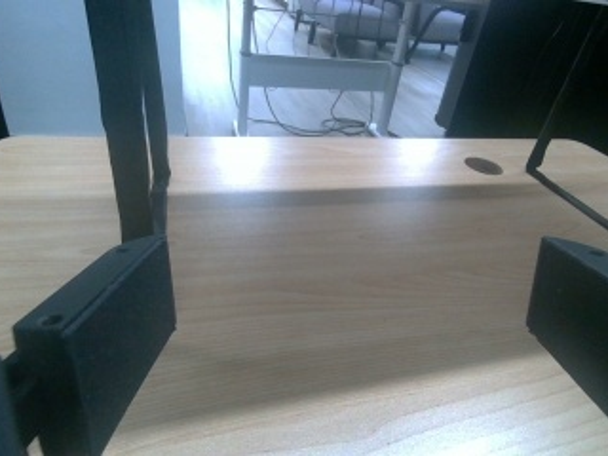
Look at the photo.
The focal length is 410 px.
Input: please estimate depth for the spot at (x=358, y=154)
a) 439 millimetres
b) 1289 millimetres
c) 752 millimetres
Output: a) 439 millimetres
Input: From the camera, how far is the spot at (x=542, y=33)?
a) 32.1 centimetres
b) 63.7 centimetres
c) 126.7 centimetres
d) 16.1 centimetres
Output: c) 126.7 centimetres
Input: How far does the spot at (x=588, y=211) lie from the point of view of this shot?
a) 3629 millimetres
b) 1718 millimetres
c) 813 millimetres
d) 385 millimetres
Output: d) 385 millimetres
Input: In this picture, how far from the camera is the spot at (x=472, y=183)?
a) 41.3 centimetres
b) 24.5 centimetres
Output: a) 41.3 centimetres
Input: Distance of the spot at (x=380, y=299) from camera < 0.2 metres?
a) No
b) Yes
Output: a) No
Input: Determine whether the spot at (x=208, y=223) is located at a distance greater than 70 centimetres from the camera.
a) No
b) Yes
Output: a) No
